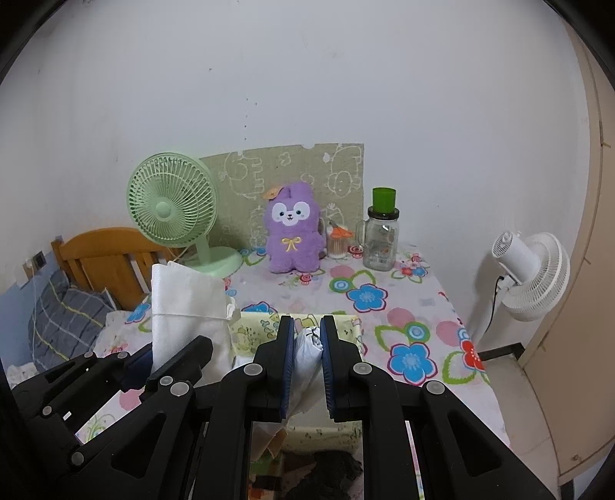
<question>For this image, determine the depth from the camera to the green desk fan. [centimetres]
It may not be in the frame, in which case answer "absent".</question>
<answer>41</answer>
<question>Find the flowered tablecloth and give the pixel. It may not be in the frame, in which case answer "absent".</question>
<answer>(368, 300)</answer>
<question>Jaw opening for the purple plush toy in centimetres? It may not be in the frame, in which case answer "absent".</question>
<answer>12</answer>
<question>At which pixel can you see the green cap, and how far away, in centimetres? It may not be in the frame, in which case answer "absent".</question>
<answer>(384, 200), 47 cm</answer>
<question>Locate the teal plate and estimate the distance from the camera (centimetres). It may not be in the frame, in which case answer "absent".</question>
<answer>absent</answer>
